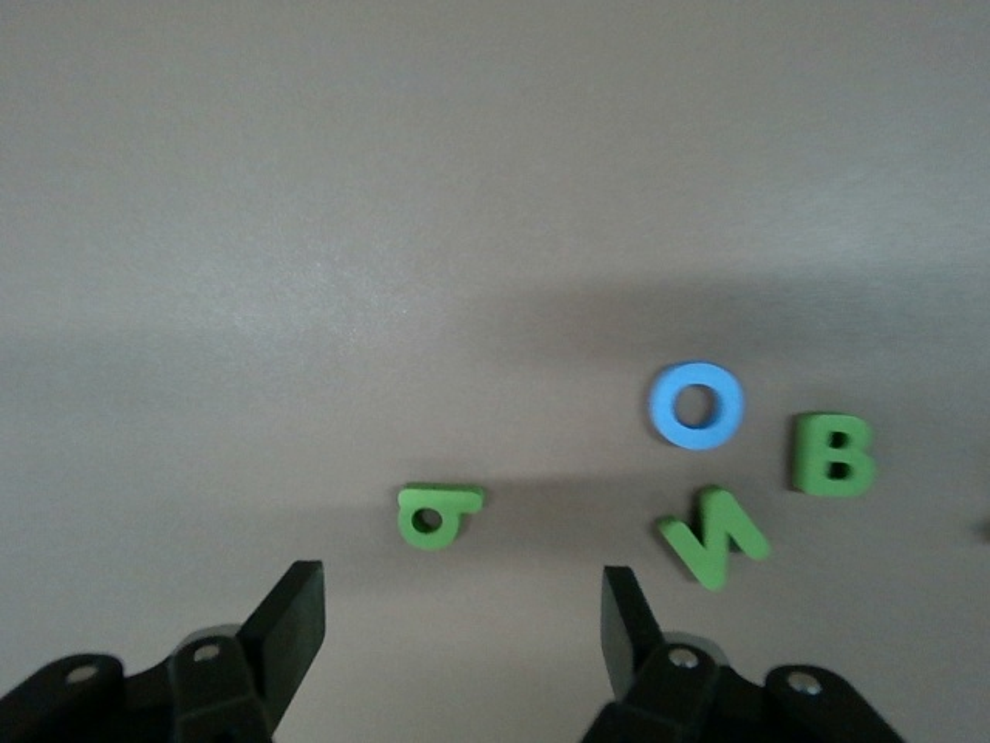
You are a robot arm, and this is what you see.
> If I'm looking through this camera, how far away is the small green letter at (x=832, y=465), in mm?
Around 229 millimeters
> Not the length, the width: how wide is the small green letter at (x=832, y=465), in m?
Around 0.026 meters
